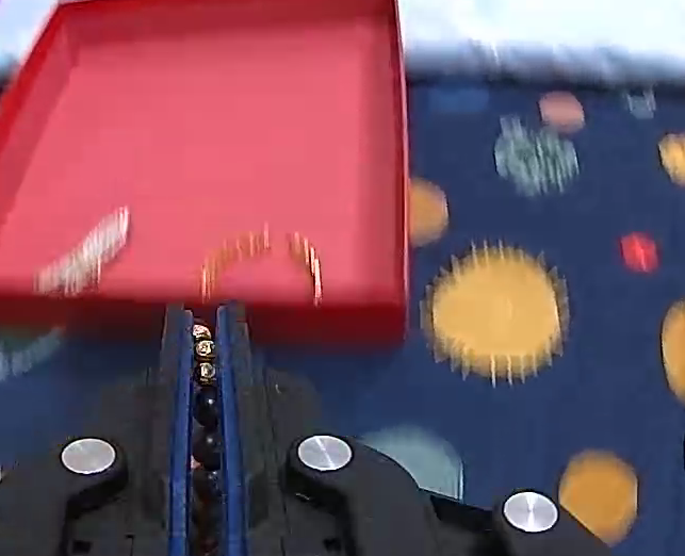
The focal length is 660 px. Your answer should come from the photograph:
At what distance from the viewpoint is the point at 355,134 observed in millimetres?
374

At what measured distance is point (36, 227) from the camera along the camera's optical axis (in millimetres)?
356

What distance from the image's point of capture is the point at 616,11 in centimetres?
42.5

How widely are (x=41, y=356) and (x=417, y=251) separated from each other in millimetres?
196

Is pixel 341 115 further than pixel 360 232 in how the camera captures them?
Yes

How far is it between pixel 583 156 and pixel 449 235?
0.355 ft

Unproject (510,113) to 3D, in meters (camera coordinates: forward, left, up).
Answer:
(0.407, -0.111, 0.101)

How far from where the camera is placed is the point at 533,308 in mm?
307

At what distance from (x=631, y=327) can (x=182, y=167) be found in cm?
26.0

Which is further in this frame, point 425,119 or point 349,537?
point 425,119

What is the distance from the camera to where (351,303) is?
10.47 inches

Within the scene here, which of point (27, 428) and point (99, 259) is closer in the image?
point (27, 428)

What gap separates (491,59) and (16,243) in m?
0.322

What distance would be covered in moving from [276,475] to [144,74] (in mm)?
398

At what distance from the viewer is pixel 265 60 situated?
0.416m

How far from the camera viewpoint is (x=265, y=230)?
342 millimetres

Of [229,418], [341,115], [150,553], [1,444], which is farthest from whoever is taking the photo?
[341,115]

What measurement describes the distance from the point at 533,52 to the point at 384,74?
0.342 feet

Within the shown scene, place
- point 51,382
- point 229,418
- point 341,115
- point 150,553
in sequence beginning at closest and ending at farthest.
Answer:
point 150,553 → point 229,418 → point 51,382 → point 341,115

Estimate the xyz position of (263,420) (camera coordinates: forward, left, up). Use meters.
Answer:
(0.092, 0.011, -0.020)

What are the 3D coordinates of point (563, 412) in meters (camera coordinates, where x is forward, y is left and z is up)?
(0.271, -0.096, -0.060)

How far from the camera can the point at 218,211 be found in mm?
352

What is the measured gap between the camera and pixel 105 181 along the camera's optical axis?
370mm
